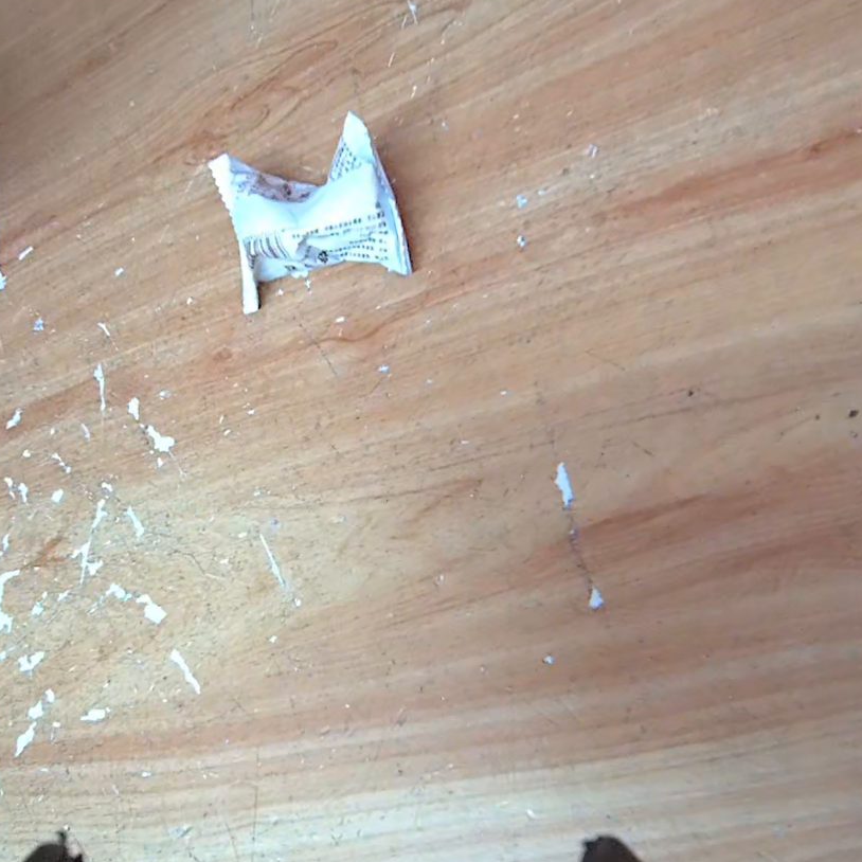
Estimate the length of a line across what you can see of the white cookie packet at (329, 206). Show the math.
True span ≈ 5.7 cm
Edge pixels: (235, 230), (391, 191)
Apparent span = √((391 - 235)² + (230 - 191)²) = 161 px
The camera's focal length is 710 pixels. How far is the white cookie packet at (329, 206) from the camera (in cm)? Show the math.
Depth = focal length × true span / apparent span = 710 × 5.7 / 161 = 25.1 cm
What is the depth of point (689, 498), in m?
0.205
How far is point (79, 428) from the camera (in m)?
0.313
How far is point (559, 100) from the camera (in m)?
0.250
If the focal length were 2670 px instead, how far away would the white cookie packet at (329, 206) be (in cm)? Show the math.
Depth = focal length × true span / apparent span = 2670 × 5.7 / 161 = 94.5 cm
